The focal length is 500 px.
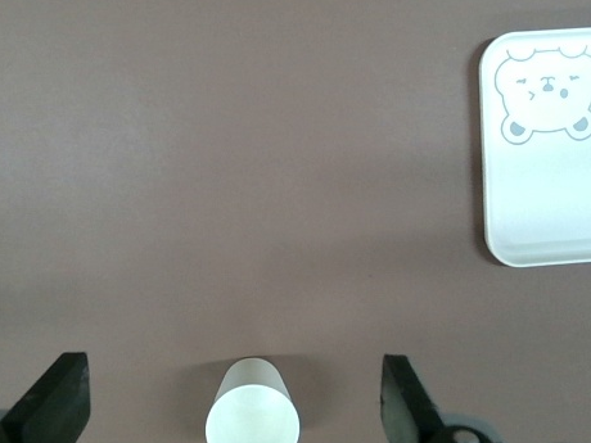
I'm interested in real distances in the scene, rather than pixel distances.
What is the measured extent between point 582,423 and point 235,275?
381mm

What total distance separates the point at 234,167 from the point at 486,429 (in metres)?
0.363

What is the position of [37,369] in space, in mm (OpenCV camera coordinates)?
(-252, 144, 478)

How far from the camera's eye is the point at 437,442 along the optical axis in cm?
10.9

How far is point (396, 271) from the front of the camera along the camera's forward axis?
49.3cm

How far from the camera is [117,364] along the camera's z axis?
1.586 feet

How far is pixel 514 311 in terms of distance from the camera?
50.8cm

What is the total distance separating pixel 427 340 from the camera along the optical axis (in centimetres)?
50.4

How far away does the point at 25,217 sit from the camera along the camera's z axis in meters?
0.458

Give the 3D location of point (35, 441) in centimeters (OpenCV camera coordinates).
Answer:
(-6.2, 5.2, 11.7)

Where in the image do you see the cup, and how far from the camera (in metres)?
[255, 419], 0.422 metres

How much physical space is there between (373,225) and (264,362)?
16.9cm

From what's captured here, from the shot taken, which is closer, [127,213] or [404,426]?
[404,426]

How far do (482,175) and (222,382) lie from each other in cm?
32.2

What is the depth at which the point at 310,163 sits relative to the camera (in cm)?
47.3

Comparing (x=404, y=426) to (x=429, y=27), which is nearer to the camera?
(x=404, y=426)

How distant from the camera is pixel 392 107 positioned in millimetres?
473
